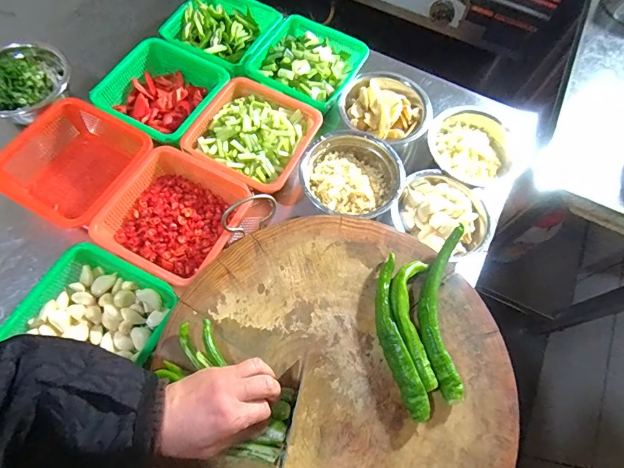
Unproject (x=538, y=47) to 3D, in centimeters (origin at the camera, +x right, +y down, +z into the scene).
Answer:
(75.8, -62.5, 127.2)

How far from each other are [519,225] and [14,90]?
103.2 centimetres

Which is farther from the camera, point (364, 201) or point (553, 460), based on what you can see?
point (553, 460)

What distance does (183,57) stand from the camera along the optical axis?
662 millimetres

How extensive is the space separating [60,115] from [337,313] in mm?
517

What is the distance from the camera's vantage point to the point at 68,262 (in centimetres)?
49.4

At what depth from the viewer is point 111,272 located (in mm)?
521

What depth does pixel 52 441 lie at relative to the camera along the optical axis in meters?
0.29

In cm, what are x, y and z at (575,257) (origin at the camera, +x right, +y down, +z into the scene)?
(76.9, 6.8, 110.9)

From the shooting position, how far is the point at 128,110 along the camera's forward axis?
0.63 metres

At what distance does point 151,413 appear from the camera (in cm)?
32.7

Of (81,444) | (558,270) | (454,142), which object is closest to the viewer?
(81,444)

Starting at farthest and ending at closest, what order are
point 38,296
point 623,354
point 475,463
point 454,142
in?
point 623,354
point 454,142
point 38,296
point 475,463

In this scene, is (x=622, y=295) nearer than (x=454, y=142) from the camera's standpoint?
No

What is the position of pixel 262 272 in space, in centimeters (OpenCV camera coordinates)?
(-6.2, 4.9, 47.8)

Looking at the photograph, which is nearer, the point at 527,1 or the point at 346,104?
the point at 346,104

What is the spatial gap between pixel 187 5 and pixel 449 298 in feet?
2.19

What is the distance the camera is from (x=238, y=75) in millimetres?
642

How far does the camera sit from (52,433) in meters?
0.29

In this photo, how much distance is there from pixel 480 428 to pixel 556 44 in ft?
4.34

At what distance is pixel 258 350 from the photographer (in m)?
0.44

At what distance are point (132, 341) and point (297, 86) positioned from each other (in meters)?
0.47

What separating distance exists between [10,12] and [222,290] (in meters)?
0.78
